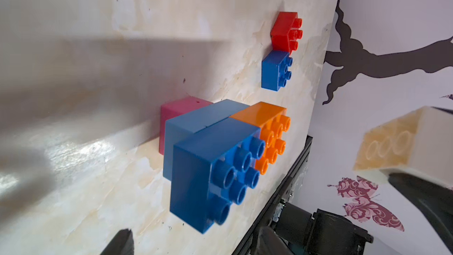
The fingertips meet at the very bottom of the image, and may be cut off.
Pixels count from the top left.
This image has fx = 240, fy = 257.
Q: What is the paler blue brick near (199, 123)'s position relative to the fingertips, in the tool frame? Give it in centimeters. Use a full sentence.
A: In the end effector's own frame, reaching the paler blue brick near (199, 123) takes a move of 0.4 cm right, 2.8 cm up and 4.2 cm forward.
